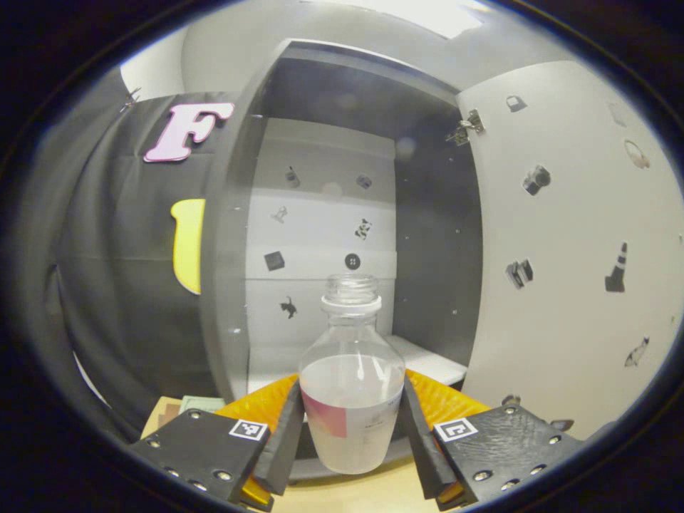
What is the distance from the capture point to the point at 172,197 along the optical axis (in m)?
0.541

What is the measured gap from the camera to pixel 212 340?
15.6 cm

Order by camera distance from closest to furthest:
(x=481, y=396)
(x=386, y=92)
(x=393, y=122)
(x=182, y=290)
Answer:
1. (x=481, y=396)
2. (x=386, y=92)
3. (x=393, y=122)
4. (x=182, y=290)

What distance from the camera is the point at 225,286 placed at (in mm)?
211

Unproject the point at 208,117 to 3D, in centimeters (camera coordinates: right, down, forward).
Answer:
(-52.5, -60.6, 60.4)

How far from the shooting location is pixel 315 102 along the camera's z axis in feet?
1.292

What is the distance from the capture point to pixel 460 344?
349 millimetres

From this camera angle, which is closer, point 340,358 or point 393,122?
point 340,358

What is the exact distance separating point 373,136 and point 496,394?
758 mm

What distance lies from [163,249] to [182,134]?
0.488m

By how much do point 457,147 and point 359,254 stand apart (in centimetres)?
35.5

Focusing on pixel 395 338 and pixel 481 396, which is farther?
pixel 395 338

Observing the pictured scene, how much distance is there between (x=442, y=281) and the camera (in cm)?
41.6

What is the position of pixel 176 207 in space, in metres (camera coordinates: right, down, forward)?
(-0.506, -0.169, 0.542)

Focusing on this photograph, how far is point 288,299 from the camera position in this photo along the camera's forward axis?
0.483 m

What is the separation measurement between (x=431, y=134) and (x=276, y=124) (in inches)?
15.37

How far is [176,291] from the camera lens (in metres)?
0.517

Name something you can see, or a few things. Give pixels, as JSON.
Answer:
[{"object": "grey cabinet", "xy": [232, 285]}, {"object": "light wooden table", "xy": [353, 494]}, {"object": "clear plastic bottle", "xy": [352, 378]}]
